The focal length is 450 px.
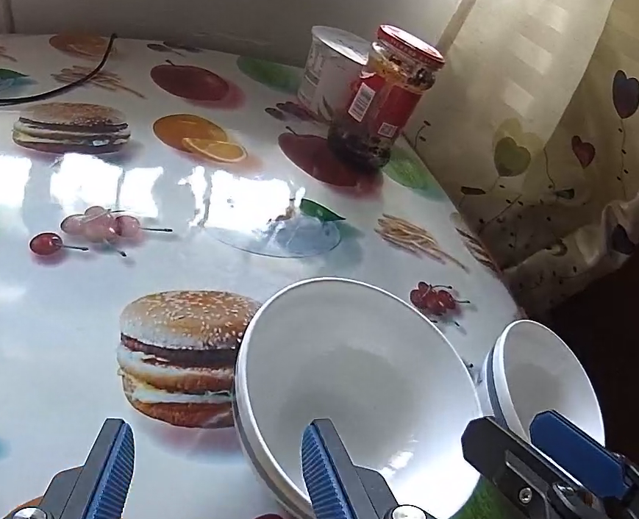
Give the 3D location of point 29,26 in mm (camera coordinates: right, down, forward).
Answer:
(-319, -295, 404)

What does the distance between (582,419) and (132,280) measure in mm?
305

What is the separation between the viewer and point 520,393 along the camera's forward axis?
27.4 centimetres

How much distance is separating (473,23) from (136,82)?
420 mm

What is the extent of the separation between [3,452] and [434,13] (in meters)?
0.714

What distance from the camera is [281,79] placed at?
0.523 metres

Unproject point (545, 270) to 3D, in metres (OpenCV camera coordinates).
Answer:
(0.324, 0.006, 0.585)

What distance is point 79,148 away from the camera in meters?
0.289

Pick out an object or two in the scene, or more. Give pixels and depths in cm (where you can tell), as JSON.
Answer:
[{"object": "white tub", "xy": [332, 70], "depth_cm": 43.5}, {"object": "single white bowl", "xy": [548, 375], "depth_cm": 27.8}, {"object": "curtain", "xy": [585, 81]}, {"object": "red-lidded jar", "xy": [387, 95], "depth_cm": 38.1}]

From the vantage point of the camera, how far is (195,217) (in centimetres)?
29.1

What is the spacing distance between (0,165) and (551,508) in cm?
34.7

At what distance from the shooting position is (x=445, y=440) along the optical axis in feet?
0.598

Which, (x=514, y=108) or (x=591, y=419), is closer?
(x=591, y=419)

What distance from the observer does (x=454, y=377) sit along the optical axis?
0.648 ft

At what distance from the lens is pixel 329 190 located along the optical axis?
0.384 m

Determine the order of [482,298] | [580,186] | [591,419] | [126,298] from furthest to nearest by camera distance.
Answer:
[580,186] > [482,298] > [591,419] > [126,298]

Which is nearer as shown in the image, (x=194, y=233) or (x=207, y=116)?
(x=194, y=233)

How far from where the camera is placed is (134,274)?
9.34 inches
